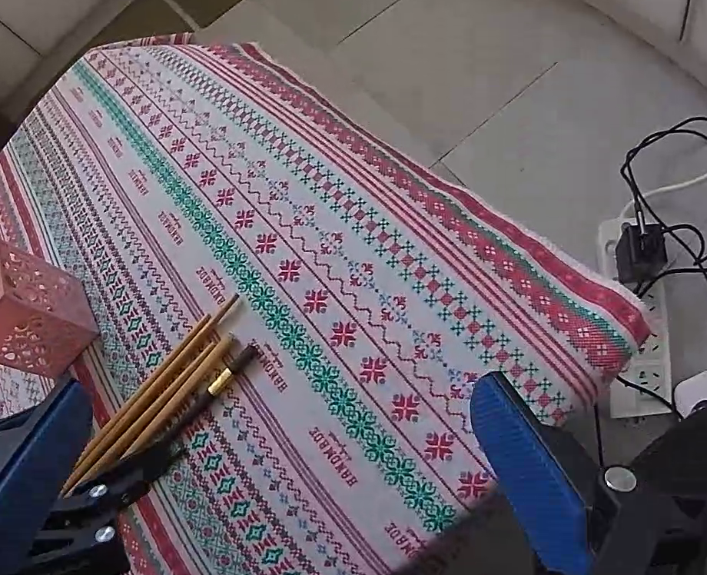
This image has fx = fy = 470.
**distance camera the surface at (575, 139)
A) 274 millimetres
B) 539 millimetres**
B

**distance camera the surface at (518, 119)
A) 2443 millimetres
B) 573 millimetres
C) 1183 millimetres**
B

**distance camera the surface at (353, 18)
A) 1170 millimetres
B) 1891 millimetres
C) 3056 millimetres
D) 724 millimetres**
D

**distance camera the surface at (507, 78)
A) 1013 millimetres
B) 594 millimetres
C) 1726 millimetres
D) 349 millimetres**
B

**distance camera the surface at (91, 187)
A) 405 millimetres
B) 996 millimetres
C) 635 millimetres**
A

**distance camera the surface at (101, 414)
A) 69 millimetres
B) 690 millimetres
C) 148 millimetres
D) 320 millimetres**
D

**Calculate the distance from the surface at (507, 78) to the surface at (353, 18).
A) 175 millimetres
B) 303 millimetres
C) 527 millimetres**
B

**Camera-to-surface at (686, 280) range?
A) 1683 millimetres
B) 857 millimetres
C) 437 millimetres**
C

